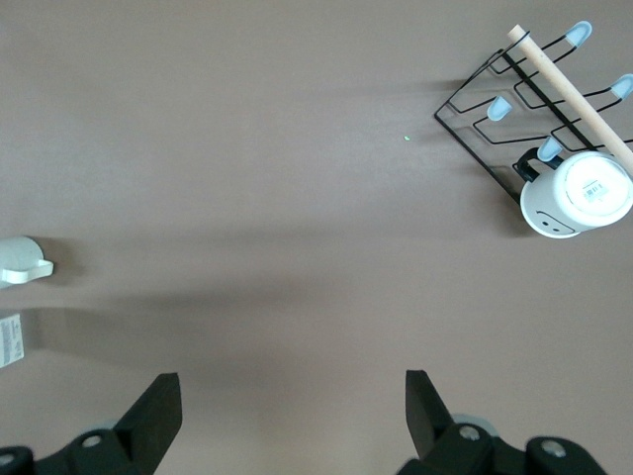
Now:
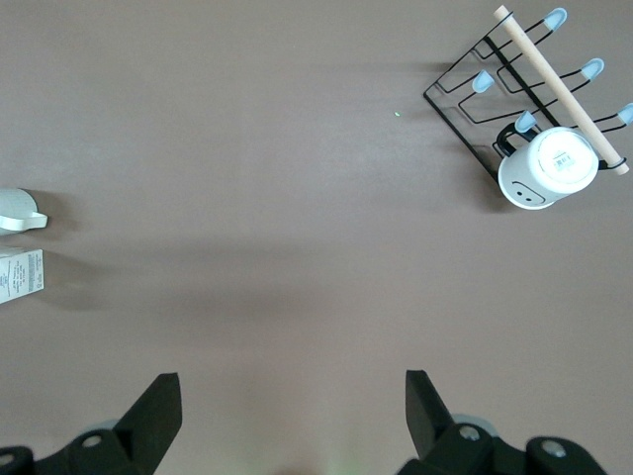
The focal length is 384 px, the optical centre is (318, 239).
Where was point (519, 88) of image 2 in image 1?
[541, 103]
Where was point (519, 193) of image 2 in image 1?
[545, 223]
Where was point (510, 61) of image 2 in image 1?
[530, 76]
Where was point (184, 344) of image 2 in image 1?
[197, 386]
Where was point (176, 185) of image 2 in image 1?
[180, 225]
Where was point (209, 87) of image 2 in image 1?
[207, 122]
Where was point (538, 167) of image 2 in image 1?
[566, 199]
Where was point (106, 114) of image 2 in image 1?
[105, 156]
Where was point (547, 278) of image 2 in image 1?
[579, 304]
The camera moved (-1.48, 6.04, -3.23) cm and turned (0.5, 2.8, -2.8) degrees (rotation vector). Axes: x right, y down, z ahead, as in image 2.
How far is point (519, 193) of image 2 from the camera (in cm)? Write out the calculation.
In image 1: (545, 223)
Lens distortion: small
Without the rotation = (545, 223) rotated by (-0.5, -2.8, 2.8) degrees = (521, 237)
Shift in y = 237 − 193 = 44 px
Pixels from centre = 237 − 239 = -2 px
Depth = (focal length × move down − pixels from centre × move ahead) / shift = (384 × 6.04 − (-2) × (-3.23)) / 44 = (2319.36 − 6.46) / 44 = 2312.9 / 44 = 52.6 cm
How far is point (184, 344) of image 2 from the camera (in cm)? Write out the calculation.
In image 1: (197, 386)
Lens distortion: small
Without the rotation = (197, 386) rotated by (-0.5, -2.8, 2.8) degrees = (168, 386)
Shift in y = 386 − 344 = 42 px
Pixels from centre = 386 − 239 = 147 px
Depth = (focal length × move down − pixels from centre × move ahead) / shift = (384 × 6.04 − 147 × (-3.23)) / 42 = (2319.36 − (-474.81)) / 42 = 2794.17 / 42 = 66.5 cm
